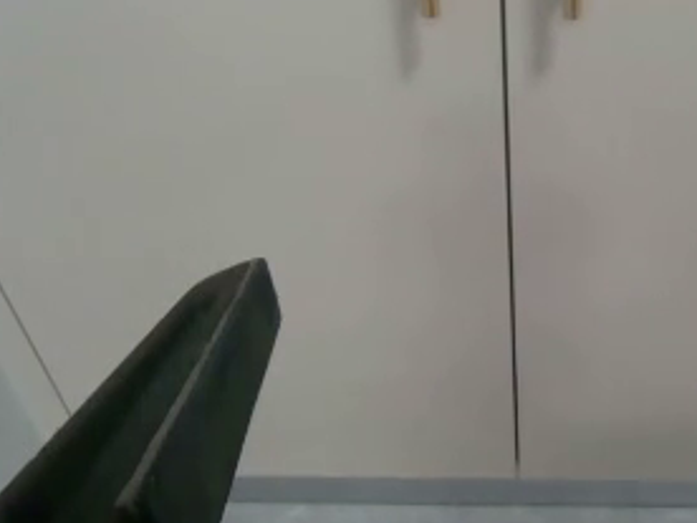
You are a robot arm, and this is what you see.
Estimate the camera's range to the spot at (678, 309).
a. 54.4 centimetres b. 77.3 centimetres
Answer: a.
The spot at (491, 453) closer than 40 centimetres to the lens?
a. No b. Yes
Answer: a.
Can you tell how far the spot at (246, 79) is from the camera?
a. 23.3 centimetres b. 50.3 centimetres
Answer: b.
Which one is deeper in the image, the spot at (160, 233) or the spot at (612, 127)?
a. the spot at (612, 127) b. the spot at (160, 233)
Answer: b.
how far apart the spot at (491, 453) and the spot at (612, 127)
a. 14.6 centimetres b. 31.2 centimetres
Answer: b.
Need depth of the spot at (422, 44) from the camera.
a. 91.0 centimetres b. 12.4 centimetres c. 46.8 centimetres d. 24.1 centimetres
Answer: c.
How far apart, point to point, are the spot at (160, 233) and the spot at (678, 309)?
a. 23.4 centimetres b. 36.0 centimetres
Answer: b.
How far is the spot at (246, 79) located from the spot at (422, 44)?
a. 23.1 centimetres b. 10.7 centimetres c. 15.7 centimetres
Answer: b.
